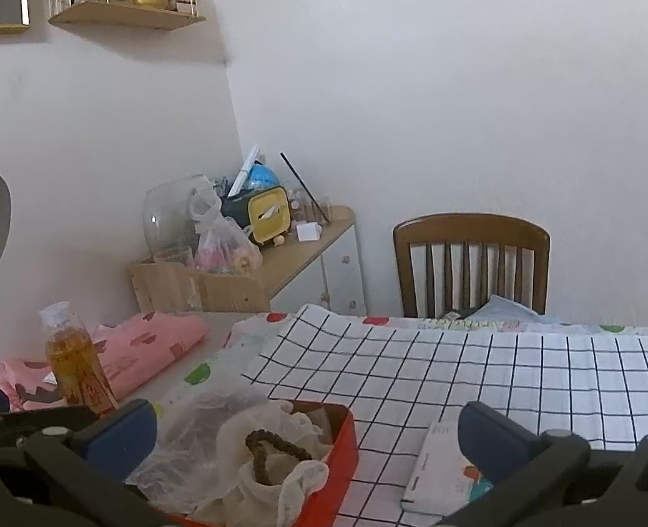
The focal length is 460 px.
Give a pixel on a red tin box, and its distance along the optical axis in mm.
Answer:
(342, 464), 407 mm

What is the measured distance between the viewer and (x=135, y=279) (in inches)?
38.72

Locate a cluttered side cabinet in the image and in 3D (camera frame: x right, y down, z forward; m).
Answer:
[270,258], at (-0.128, -0.012, 1.117)

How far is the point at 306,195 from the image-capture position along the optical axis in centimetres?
134.8

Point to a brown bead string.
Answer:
[273, 449]

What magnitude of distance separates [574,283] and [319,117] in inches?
35.63

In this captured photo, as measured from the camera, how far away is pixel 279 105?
4.531 feet

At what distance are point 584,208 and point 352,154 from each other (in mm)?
695

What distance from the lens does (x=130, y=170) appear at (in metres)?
1.02

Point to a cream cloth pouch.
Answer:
(283, 486)

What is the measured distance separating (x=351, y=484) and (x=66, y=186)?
31.43 inches

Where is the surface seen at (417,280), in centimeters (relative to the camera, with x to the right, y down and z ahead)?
(28.0, 4.8, 137.8)

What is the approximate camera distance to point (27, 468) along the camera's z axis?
6.7cm

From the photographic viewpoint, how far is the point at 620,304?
3.910 ft

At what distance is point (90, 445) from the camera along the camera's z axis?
0.09 metres

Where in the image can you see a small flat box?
(436, 477)

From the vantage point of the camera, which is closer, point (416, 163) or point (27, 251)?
point (27, 251)

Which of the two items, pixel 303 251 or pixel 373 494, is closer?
pixel 373 494

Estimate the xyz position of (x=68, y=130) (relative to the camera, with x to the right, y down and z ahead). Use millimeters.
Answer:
(-532, -290, 846)

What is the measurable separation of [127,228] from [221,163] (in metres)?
0.45

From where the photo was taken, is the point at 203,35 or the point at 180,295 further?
the point at 203,35

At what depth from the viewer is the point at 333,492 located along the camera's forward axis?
37.7cm
